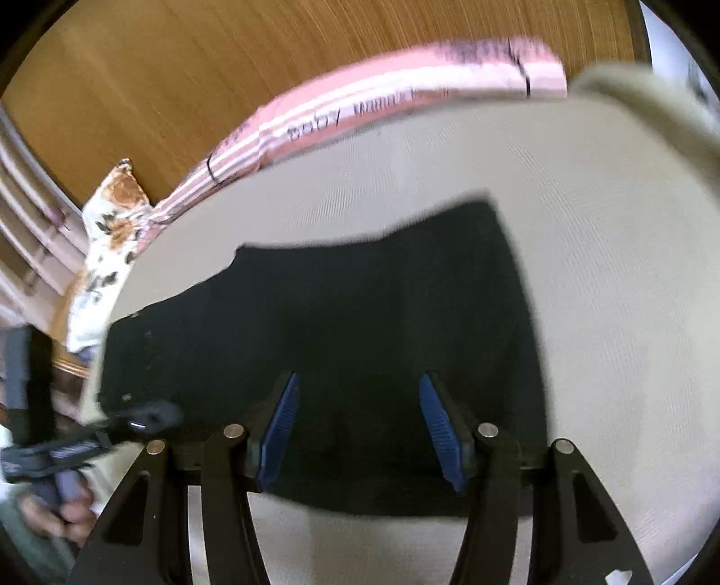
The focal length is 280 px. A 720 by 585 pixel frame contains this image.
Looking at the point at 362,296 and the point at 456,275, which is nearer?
the point at 456,275

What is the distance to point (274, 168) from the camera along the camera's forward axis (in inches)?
16.88

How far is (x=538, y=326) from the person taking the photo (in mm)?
146

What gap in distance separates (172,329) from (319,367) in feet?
0.733

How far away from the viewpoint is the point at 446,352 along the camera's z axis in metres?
0.161

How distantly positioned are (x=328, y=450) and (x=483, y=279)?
0.151 m

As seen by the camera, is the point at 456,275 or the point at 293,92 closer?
the point at 456,275

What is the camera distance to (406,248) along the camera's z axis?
21.5cm

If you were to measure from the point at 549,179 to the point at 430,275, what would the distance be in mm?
165

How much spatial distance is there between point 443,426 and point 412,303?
0.112 meters

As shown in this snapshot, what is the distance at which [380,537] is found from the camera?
0.381 feet

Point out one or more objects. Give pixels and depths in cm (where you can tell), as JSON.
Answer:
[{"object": "pink pillow", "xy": [404, 86], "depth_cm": 31.1}, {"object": "dark pants", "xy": [342, 342], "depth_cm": 19.5}, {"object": "bed", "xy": [607, 279]}]

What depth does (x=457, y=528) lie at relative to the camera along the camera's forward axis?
0.104m

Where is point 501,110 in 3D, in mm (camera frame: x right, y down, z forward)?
(210, -283, 288)

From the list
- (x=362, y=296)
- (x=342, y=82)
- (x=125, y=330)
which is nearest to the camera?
(x=362, y=296)

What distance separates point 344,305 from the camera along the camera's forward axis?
0.212 meters

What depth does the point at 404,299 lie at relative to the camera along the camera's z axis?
0.193 m

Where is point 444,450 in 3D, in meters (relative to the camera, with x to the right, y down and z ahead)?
(0.028, 0.047, 0.078)
